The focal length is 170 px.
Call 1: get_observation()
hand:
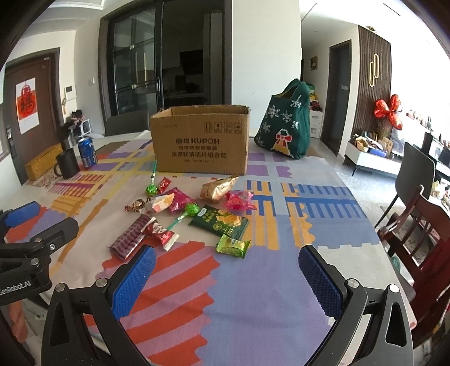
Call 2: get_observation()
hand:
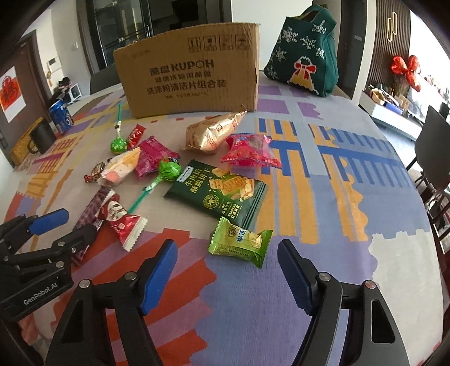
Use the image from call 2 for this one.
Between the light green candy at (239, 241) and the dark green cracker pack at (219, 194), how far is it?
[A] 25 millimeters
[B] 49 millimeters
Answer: B
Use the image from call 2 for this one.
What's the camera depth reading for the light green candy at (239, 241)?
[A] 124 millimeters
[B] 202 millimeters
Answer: A
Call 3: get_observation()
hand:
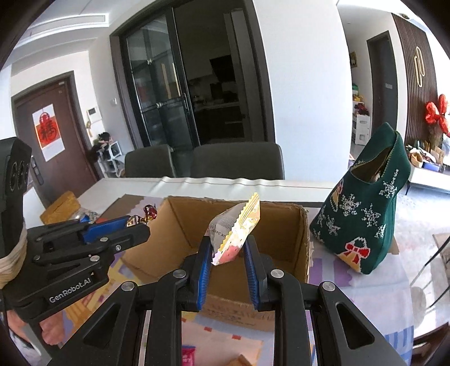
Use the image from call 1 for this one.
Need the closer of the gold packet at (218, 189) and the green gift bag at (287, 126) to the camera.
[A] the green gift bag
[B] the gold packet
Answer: B
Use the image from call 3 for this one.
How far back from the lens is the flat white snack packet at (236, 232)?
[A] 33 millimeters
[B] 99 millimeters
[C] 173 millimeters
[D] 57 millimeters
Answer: B
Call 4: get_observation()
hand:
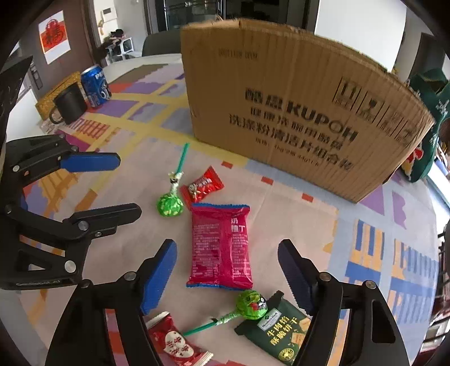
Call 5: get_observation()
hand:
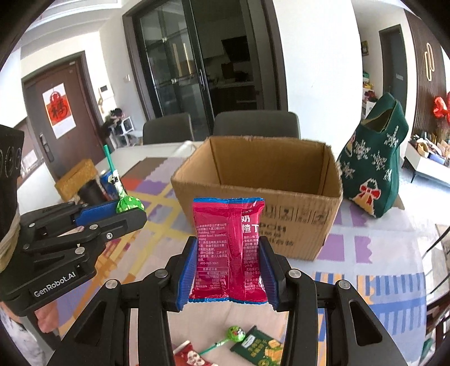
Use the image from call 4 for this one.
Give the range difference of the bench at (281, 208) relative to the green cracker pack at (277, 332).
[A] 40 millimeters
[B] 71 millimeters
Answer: B
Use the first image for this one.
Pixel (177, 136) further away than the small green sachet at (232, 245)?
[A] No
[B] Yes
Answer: B
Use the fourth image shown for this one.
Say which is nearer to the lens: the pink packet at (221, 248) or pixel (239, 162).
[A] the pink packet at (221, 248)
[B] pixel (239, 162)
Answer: A
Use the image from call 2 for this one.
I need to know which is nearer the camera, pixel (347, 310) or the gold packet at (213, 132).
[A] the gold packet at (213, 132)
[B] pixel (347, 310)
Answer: B
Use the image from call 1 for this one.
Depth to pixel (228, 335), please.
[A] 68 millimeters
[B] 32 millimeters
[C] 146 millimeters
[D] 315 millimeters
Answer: C
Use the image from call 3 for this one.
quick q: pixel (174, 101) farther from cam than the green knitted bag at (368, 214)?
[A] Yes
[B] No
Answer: A
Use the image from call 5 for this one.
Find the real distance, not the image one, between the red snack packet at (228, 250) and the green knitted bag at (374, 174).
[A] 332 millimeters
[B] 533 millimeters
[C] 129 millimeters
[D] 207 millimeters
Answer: A
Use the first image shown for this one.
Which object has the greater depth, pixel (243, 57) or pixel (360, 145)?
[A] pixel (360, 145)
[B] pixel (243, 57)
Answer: A
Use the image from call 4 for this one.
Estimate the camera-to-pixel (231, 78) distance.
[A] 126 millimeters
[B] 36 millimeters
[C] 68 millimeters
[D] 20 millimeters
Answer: A
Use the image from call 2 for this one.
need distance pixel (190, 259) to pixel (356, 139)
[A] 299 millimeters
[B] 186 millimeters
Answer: A
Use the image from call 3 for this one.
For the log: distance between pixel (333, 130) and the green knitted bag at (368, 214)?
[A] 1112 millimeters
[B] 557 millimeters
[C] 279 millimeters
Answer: A
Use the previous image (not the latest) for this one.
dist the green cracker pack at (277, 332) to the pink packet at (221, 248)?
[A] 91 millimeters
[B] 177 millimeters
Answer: A
